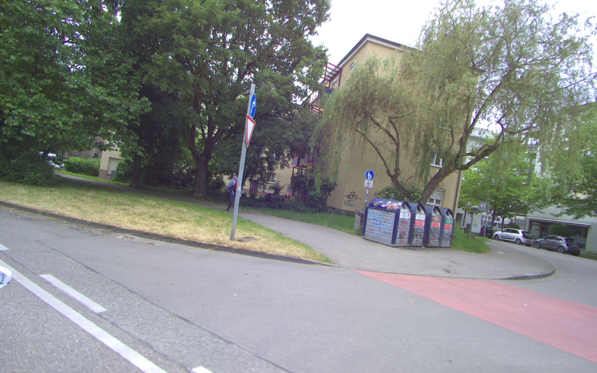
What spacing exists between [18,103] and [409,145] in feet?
67.4

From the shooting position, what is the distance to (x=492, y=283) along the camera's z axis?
815 centimetres

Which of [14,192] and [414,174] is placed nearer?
[14,192]

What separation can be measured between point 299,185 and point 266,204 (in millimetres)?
2809

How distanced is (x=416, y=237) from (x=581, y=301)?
17.1ft

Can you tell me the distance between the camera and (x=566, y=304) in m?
6.95

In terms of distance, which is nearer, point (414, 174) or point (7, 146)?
point (7, 146)

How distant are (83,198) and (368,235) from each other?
37.0 feet

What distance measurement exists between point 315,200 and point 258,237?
13.0m

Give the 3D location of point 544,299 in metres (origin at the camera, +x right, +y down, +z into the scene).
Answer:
(5.68, 2.34, 7.13)

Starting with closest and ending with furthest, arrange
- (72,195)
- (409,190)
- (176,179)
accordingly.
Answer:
(72,195) → (409,190) → (176,179)

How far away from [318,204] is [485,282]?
46.6ft

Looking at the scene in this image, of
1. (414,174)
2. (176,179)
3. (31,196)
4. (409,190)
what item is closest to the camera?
(31,196)

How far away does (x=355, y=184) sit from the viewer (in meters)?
22.4

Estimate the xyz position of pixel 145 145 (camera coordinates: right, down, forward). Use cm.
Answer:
(-1361, -415, 2712)

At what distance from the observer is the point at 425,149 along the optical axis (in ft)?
62.8

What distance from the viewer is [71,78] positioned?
1357cm

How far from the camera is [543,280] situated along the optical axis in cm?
1012

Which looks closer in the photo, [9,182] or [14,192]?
[14,192]

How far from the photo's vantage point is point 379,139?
2271 cm

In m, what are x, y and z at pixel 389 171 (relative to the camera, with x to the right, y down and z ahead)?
(5.64, -1.42, 19.36)

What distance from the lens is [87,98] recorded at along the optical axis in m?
14.2

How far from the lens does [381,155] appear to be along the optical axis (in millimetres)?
19297
